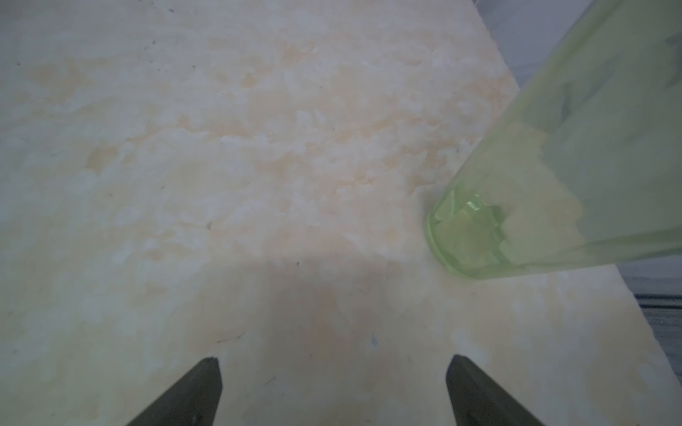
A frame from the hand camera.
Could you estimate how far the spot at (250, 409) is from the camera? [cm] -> The spot at (250, 409) sits about 11.4 centimetres away.
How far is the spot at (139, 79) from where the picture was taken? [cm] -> About 17.5 centimetres.
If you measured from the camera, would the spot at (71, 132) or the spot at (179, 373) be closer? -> The spot at (179, 373) is nearer.
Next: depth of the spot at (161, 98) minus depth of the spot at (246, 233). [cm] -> The gap is 2.7 centimetres.
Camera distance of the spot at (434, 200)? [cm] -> 17.2 centimetres from the camera.
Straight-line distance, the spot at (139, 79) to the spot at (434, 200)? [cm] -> Straight line: 23.1 centimetres.
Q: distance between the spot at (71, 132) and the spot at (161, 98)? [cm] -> That's roughly 5.6 centimetres.
